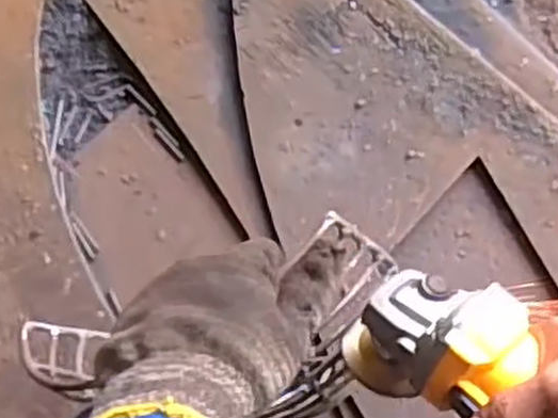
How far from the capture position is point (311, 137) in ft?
2.519

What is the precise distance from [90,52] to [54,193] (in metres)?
0.137

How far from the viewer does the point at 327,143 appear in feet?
2.505

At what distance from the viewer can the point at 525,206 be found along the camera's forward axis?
0.720 meters

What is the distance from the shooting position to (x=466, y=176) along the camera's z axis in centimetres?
73.8

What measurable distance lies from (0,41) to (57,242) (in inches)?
7.85

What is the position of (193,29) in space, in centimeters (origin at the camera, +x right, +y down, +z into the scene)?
(-7.3, -16.0, 81.7)

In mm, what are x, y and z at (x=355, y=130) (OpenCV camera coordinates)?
(70, -68, 762)

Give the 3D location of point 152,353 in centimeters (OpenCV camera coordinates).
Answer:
(-6.5, 7.6, 45.0)

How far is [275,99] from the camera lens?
0.784 metres

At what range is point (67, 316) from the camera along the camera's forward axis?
0.753 meters

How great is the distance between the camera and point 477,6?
796 millimetres

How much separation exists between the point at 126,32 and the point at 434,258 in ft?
1.151

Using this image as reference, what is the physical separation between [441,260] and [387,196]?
0.238ft

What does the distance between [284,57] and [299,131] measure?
7.0 cm

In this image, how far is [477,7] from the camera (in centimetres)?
79.5

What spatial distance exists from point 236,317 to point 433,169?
0.345m

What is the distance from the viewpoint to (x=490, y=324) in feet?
1.572
